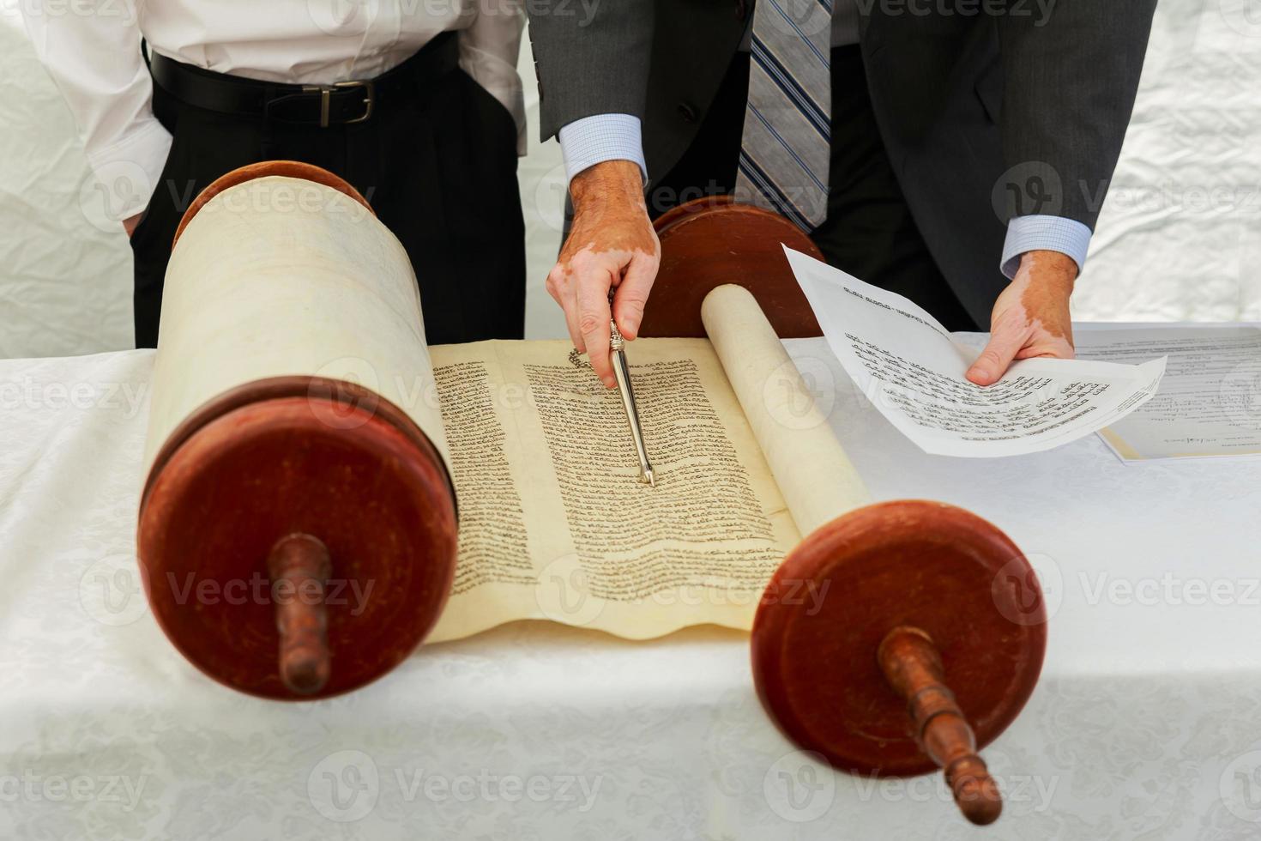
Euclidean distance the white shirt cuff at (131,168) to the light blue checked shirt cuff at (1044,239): 1.01 m
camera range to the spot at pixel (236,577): 1.07 m
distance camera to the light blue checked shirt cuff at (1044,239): 1.63 m
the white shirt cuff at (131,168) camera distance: 1.90 m
